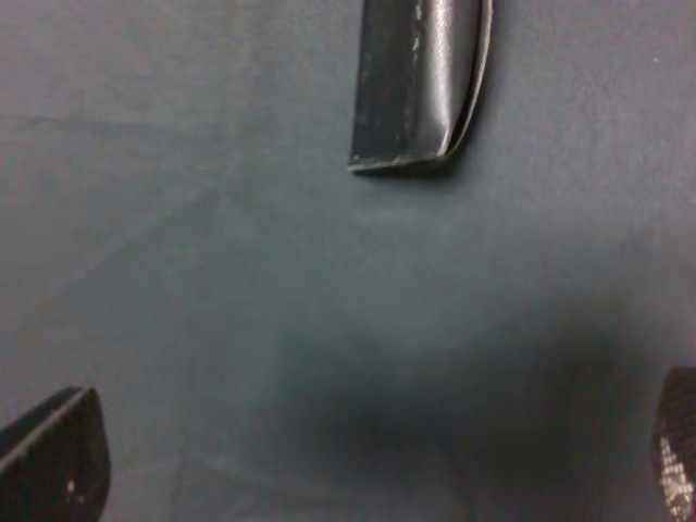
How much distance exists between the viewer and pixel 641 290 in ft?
1.046

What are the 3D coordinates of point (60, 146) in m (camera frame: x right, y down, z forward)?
(-0.120, -0.046, 0.279)

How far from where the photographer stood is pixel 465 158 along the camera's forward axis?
0.988 feet

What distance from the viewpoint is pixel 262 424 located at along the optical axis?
304 millimetres

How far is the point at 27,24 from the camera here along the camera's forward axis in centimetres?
27.3

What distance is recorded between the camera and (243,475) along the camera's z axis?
1.002 feet

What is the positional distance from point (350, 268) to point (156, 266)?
0.086 m

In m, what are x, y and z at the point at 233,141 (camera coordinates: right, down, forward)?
(-0.049, -0.050, 0.288)

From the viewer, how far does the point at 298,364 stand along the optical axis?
302mm

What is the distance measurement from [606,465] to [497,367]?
0.249 ft

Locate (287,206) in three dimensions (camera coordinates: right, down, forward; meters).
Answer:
(-0.026, -0.023, 0.293)

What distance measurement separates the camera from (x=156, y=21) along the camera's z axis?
0.279m

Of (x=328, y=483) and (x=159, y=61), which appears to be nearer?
(x=159, y=61)

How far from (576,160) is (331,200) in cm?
11.6

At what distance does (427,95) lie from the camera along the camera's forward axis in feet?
0.780

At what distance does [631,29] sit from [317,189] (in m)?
0.161

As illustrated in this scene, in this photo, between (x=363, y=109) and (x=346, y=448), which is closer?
(x=363, y=109)

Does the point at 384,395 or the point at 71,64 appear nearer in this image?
the point at 71,64

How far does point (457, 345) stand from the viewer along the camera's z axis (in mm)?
311

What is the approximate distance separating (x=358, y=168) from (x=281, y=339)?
85 mm

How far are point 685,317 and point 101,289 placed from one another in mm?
272
